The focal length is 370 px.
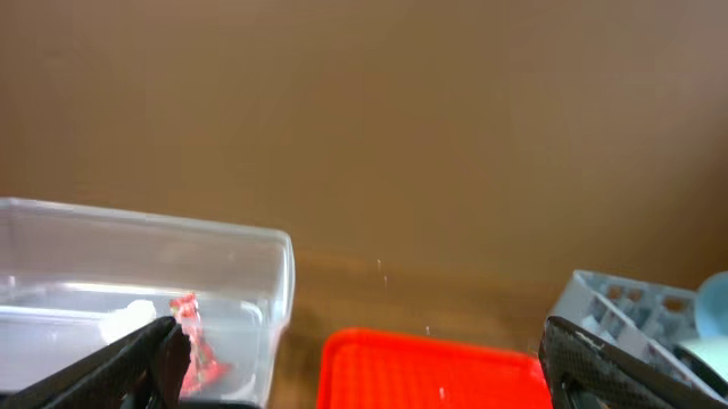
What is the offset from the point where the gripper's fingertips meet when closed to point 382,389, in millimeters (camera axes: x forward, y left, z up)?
(286, -20, -157)

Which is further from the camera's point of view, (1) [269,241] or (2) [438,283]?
(2) [438,283]

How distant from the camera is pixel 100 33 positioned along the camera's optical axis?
0.502m

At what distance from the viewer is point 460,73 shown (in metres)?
0.574

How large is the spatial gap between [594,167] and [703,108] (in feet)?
0.670

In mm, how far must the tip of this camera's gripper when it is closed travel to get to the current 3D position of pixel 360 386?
321

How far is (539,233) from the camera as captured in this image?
693 mm

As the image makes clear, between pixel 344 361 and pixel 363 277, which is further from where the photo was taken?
pixel 363 277

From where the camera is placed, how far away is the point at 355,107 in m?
0.579

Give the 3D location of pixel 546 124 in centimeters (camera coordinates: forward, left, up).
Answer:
(61.7, -30.6, 13.6)

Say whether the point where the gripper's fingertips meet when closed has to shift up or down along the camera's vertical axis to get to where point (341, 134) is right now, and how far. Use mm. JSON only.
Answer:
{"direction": "up", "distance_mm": 147}

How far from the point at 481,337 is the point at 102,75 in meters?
0.653

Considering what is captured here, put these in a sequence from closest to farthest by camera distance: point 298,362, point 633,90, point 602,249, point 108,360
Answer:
point 108,360 → point 298,362 → point 633,90 → point 602,249

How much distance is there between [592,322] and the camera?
0.484 meters

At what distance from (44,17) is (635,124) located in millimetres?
912

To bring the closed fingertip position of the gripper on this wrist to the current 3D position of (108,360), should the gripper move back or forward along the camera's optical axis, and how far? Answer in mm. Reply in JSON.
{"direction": "back", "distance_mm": 26}

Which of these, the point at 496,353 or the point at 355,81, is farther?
the point at 355,81

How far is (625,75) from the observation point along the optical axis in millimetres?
598

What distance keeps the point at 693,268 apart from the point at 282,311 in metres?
0.881

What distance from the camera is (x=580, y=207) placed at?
2.236 feet

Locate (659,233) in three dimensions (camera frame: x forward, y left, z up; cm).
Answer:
(72.2, -58.3, -5.5)

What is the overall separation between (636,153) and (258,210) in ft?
2.208

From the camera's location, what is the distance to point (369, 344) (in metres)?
0.438

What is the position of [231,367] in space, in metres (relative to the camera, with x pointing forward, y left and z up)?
(0.343, 0.124, -0.151)

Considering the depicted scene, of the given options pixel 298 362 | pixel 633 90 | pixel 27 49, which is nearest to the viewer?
pixel 298 362

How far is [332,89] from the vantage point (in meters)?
0.566

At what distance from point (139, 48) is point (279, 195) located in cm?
28.9
